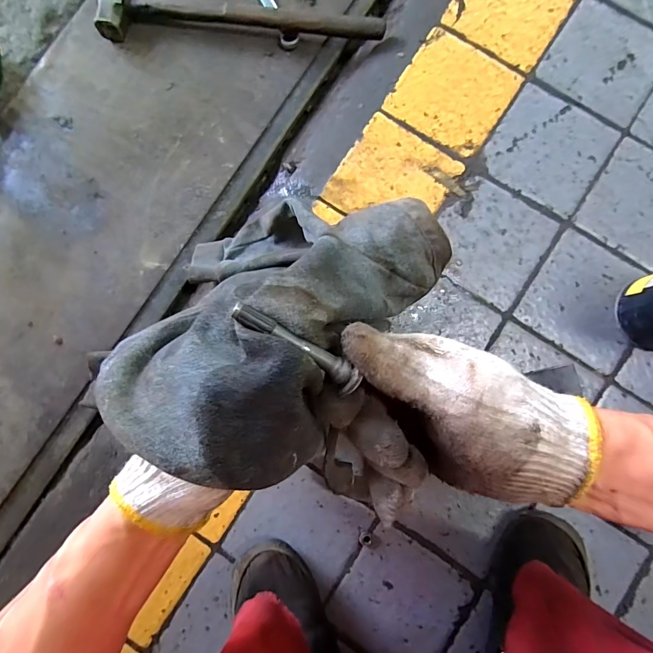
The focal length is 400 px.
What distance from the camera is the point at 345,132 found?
0.577 m

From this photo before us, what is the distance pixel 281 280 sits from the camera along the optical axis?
0.728 feet

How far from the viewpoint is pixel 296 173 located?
58.2 centimetres

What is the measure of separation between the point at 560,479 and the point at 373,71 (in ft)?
1.927

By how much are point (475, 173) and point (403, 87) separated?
16.0 centimetres

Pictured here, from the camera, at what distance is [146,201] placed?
57.6cm

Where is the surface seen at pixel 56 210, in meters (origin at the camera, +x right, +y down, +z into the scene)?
(-0.397, -0.171, 0.569)

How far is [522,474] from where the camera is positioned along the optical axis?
0.217 meters

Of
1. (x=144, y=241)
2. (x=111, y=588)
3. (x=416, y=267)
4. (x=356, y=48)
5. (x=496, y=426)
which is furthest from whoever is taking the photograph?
(x=356, y=48)

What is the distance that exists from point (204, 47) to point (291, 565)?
73.0 centimetres

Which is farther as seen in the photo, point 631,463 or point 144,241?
point 144,241

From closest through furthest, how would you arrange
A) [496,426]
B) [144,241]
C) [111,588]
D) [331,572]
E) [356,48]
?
[496,426] → [111,588] → [331,572] → [144,241] → [356,48]

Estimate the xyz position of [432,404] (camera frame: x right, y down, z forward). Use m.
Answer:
(0.054, 0.040, 0.208)

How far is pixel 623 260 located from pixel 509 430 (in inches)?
19.71

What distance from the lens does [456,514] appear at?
20.48 inches

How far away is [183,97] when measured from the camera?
0.594m

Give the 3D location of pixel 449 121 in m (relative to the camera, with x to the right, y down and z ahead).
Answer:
(0.170, -0.288, 0.581)

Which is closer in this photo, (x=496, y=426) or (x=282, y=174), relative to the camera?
(x=496, y=426)

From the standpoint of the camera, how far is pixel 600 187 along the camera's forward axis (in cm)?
57.7

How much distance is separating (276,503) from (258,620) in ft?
0.534

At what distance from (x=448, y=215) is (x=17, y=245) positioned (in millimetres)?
615

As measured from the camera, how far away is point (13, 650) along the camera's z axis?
0.214 metres

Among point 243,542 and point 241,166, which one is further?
point 241,166
